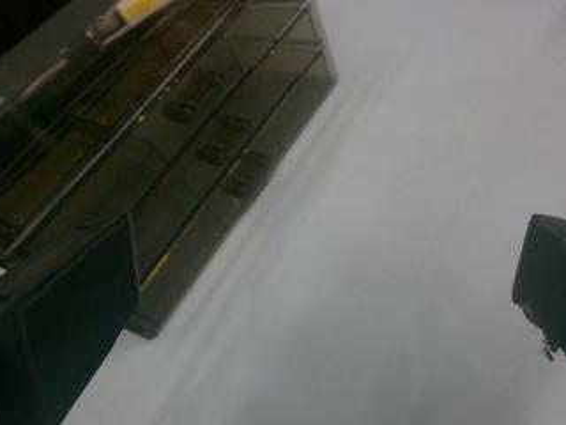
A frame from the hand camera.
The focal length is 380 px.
The point at (x=80, y=82) appears at a camera distance of 11 inches.
Of the point at (x=400, y=386) and the point at (x=177, y=218), the lower depth value goes to the point at (x=400, y=386).
As for the point at (x=381, y=124) and the point at (x=356, y=333), the farther away is the point at (x=381, y=124).
